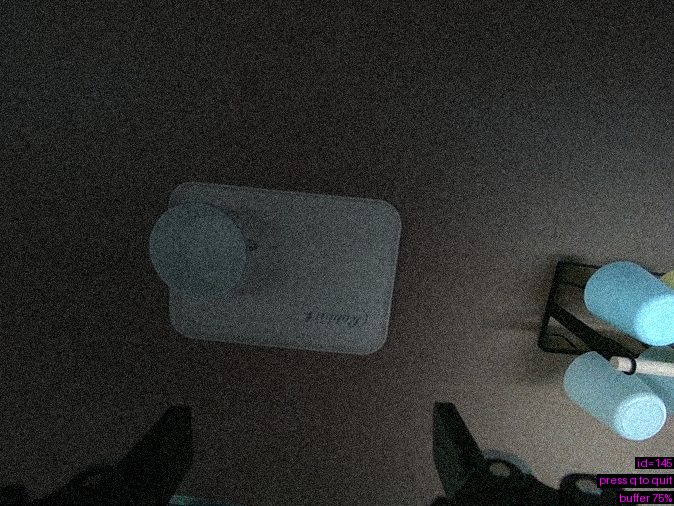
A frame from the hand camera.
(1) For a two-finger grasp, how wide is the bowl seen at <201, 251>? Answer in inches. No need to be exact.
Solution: 5 inches
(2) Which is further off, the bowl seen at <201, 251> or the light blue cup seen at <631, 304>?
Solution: The bowl
